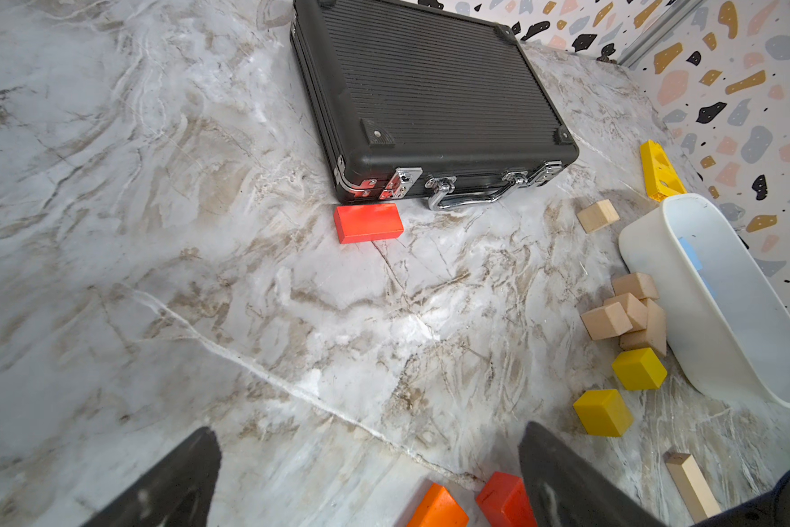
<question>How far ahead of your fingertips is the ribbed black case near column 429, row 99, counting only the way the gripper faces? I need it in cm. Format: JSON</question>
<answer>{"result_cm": 26.5}</answer>
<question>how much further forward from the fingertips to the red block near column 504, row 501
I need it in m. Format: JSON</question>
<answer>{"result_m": 0.061}</answer>
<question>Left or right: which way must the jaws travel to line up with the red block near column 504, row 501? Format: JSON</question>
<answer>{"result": "right"}</answer>
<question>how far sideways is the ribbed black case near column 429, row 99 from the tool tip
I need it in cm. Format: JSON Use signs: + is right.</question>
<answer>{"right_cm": 5.8}</answer>
